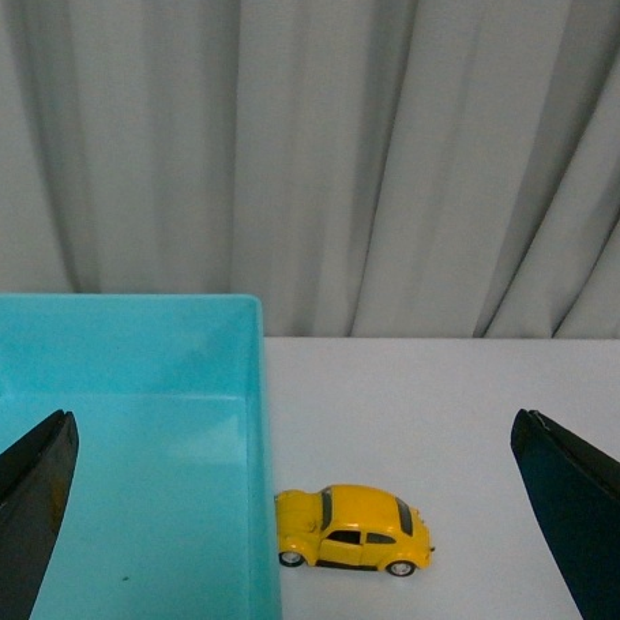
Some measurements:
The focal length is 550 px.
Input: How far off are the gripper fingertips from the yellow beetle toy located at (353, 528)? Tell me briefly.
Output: About 10.7 inches from the yellow beetle toy located at (353, 528).
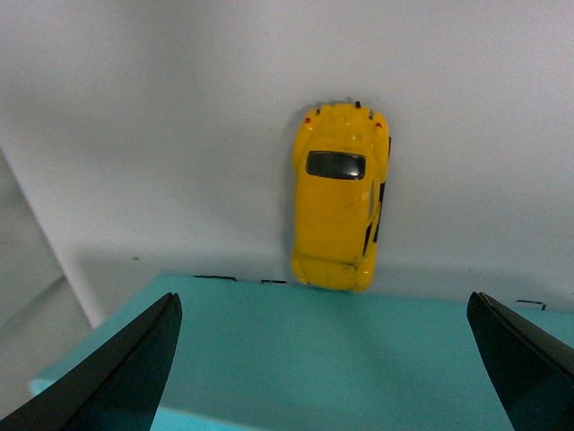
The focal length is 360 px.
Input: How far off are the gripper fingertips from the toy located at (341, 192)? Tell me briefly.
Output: About 2.7 inches from the toy located at (341, 192).
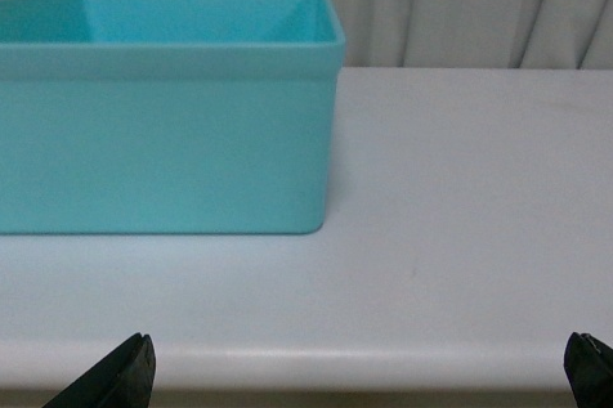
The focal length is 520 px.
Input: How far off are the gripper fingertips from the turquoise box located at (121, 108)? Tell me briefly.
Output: About 8.4 inches from the turquoise box located at (121, 108).
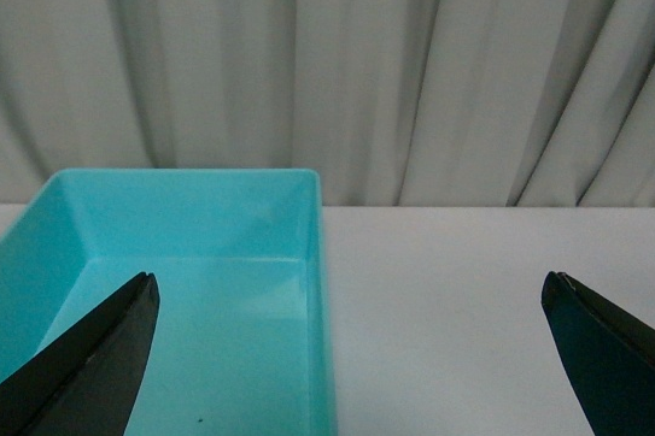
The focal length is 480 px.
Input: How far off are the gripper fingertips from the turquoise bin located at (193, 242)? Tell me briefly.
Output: About 15.8 inches from the turquoise bin located at (193, 242).
